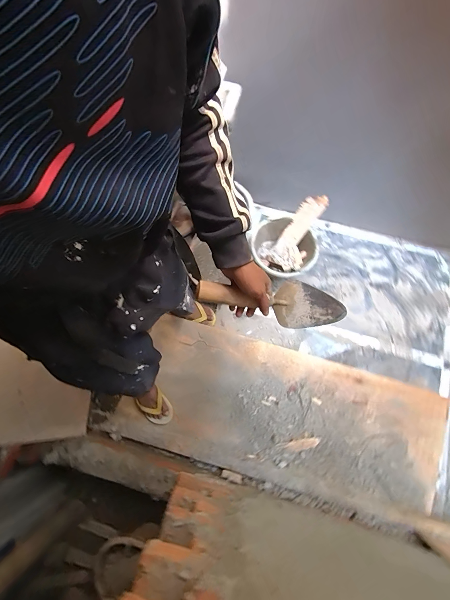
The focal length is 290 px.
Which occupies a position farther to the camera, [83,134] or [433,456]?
[433,456]

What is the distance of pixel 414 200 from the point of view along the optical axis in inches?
53.44

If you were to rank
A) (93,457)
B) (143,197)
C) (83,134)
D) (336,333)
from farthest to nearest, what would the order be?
(336,333) > (93,457) > (143,197) > (83,134)

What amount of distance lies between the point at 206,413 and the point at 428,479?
852 mm

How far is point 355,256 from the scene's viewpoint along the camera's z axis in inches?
54.51

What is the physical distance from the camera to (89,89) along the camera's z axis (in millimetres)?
181

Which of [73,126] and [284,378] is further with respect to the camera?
[284,378]

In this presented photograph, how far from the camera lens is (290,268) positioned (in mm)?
1309

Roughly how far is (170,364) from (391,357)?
36.70 inches

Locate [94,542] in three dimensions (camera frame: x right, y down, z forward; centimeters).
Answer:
(-49.4, 91.9, 110.7)

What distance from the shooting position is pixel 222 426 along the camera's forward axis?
1.156 m

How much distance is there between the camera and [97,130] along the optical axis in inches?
7.99

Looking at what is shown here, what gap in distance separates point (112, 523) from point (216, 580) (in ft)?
2.879

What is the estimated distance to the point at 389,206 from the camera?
145.3 cm

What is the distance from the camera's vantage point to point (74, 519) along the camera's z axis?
1.144m

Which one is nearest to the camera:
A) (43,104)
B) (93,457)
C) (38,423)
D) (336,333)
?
(43,104)

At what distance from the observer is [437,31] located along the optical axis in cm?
72.4

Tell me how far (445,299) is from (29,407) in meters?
1.651

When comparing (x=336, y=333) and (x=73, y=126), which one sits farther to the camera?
(x=336, y=333)

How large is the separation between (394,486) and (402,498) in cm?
4.2

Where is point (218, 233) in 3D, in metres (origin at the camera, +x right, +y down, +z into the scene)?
(-0.009, -0.098, 0.431)

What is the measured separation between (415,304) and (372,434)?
23.72 inches

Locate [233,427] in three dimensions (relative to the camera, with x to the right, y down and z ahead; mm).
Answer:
(35, 502, 1150)
